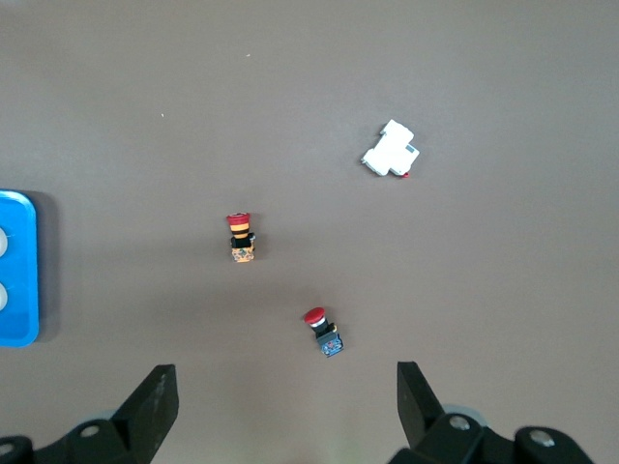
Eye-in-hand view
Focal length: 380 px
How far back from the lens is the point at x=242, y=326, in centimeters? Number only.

65.2

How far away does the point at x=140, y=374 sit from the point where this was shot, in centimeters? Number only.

66.6

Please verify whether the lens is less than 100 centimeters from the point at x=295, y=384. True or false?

true

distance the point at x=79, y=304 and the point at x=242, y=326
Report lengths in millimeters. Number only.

286

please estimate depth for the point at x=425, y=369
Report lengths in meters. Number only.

0.662

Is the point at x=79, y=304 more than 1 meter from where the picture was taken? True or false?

false

